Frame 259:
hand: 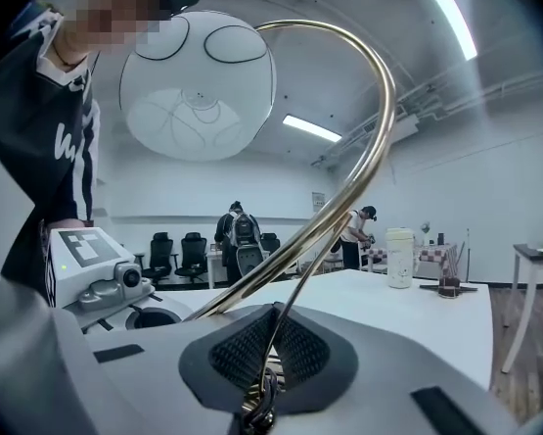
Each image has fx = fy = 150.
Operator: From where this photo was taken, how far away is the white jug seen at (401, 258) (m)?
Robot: 0.33
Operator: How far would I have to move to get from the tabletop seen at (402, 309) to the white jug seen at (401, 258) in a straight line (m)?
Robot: 0.16
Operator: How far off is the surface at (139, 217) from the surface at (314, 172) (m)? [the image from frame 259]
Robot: 4.32
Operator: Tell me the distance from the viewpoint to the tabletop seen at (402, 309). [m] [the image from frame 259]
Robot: 0.22
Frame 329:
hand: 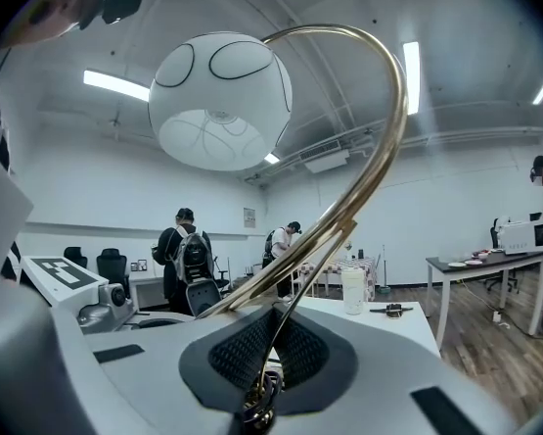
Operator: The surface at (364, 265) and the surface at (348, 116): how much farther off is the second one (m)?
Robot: 0.92
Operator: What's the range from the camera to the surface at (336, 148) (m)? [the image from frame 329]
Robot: 2.65
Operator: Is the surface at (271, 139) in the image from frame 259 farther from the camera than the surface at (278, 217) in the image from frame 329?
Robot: No.
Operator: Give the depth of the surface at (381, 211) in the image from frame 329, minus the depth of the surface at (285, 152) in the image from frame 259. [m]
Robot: -0.98
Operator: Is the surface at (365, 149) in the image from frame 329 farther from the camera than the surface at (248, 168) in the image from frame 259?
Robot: No.
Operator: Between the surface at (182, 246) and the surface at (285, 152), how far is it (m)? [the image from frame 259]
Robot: 3.22
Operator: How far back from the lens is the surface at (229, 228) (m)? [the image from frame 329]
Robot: 3.54
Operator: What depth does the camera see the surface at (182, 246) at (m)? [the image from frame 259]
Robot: 2.56
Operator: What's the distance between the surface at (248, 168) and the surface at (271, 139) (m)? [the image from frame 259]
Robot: 0.87
